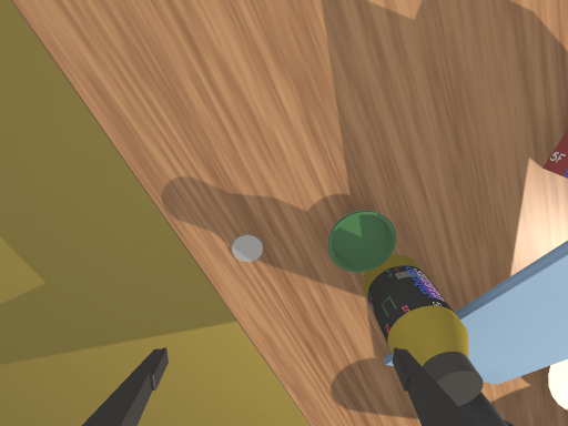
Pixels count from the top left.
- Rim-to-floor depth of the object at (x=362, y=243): 0.009 metres
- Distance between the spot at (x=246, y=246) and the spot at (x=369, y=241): 0.093 metres
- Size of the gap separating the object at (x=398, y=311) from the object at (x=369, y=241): 0.004 metres
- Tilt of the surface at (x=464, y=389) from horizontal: 0°
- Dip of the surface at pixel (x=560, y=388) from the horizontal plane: 23°
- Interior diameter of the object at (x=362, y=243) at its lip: 0.047 metres
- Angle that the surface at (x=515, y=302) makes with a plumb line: 67°
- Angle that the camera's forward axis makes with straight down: 26°
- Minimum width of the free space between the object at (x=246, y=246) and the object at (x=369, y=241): 0.048 metres
